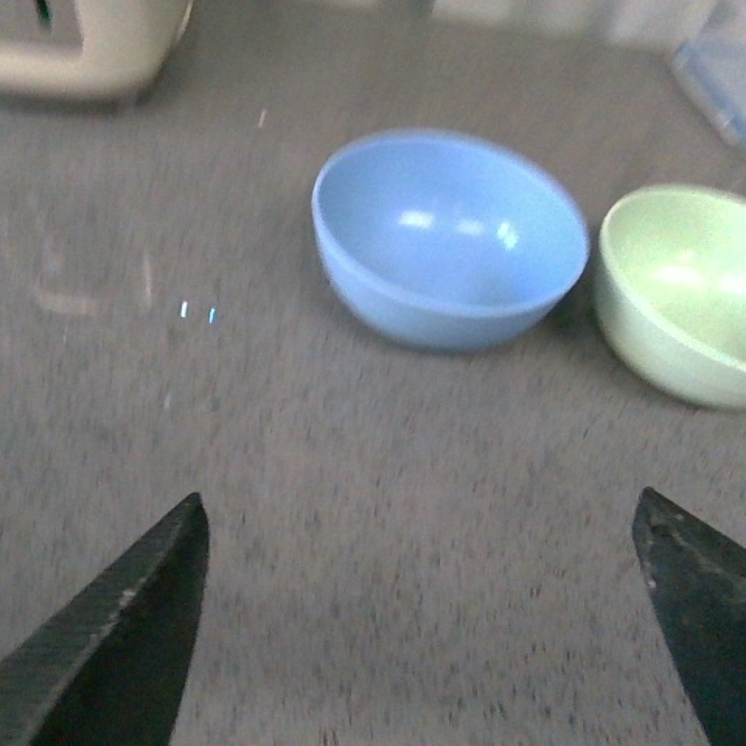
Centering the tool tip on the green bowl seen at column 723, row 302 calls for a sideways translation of 21.1 cm to the right.
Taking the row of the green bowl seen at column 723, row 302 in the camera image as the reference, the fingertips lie below it.
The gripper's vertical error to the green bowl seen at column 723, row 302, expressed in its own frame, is 7.1 cm down.
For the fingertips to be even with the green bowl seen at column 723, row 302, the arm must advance 26.1 cm.
